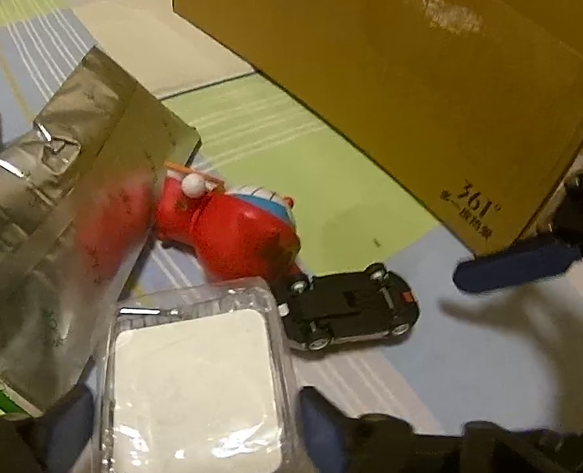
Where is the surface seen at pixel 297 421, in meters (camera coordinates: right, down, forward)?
(0.003, 0.055, 0.139)

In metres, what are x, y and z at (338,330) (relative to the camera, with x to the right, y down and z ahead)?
(0.020, 0.037, 0.195)

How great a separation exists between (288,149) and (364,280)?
114 mm

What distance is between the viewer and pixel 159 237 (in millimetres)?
228

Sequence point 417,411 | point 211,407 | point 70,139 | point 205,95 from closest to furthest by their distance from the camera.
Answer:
point 211,407
point 70,139
point 417,411
point 205,95

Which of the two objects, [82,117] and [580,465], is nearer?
[580,465]

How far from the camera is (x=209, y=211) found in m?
0.20

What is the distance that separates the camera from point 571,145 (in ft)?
0.64

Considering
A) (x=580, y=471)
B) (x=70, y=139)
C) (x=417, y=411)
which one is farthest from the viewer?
(x=417, y=411)

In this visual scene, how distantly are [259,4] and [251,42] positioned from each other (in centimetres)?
3.4

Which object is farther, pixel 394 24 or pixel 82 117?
pixel 394 24

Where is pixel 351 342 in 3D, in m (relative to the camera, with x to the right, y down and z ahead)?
(0.028, 0.047, 0.215)

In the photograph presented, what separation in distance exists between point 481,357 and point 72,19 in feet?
1.30

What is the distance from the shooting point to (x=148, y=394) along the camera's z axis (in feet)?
0.47

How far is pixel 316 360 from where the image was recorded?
205 millimetres

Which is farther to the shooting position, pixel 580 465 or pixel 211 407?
pixel 211 407

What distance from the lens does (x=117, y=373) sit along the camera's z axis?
0.15 metres

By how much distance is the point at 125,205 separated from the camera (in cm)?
20.3

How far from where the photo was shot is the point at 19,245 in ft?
0.51

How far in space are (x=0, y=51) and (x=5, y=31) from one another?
38mm

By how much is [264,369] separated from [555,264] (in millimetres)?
127

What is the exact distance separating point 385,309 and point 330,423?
0.10 m

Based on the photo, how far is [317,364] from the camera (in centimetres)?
20.4
